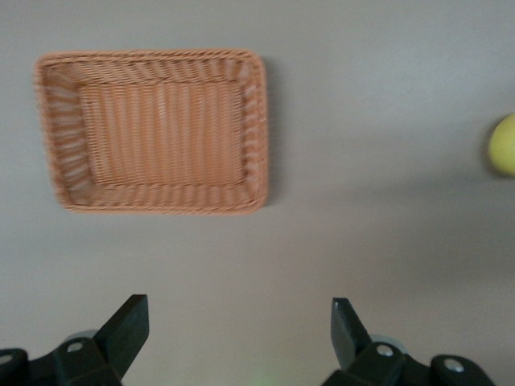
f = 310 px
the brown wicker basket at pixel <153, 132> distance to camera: 20.8in
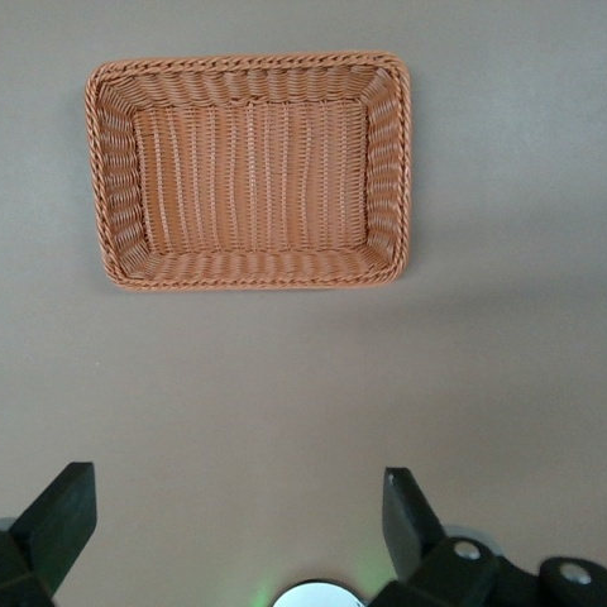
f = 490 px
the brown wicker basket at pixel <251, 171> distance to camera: 23.0in
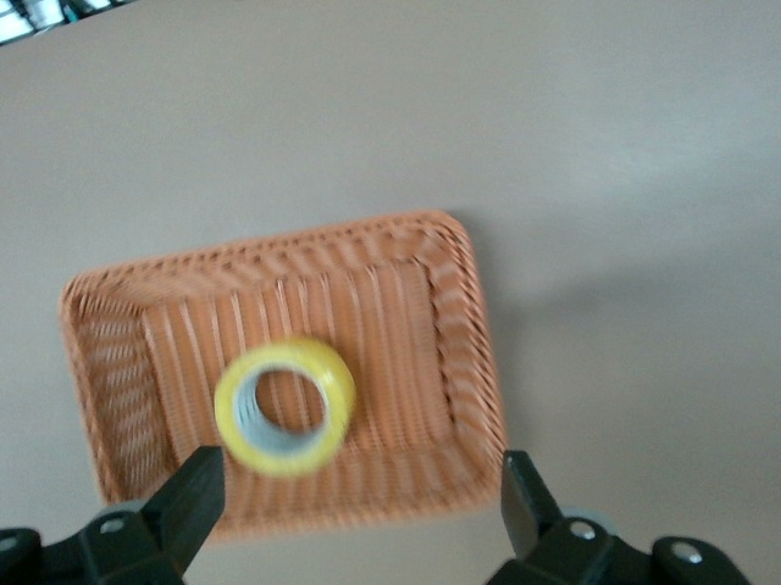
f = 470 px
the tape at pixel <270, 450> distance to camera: 16.1in
